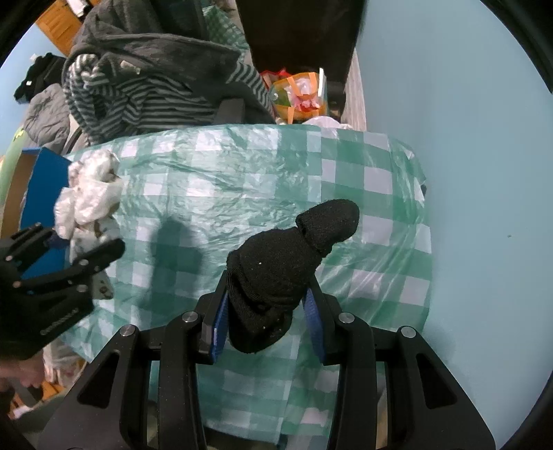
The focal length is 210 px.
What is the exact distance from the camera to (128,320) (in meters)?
0.220

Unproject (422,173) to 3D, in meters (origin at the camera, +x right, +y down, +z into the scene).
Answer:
(0.195, -0.064, 0.212)

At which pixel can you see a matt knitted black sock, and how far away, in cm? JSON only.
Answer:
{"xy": [277, 277], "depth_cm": 9.3}

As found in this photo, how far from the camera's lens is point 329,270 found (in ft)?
0.679

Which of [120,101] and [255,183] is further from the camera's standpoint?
[120,101]

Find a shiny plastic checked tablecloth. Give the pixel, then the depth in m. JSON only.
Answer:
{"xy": [214, 180], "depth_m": 0.240}

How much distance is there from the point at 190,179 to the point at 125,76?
0.365 metres

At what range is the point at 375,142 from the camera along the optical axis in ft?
0.744

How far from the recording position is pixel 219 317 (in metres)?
0.076

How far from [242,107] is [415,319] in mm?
419

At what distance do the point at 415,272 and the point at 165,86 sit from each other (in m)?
0.570

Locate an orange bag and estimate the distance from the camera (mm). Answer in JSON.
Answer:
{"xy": [301, 93], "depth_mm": 667}

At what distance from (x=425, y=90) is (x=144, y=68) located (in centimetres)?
51.3

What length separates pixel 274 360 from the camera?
19.4 centimetres

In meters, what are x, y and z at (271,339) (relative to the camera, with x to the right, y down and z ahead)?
(0.002, 0.061, 0.102)

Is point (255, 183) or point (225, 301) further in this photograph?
point (255, 183)

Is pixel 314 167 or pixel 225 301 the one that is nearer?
pixel 225 301

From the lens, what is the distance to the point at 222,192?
0.236m

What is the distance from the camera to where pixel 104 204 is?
0.429 feet

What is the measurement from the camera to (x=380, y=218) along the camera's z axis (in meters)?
0.210
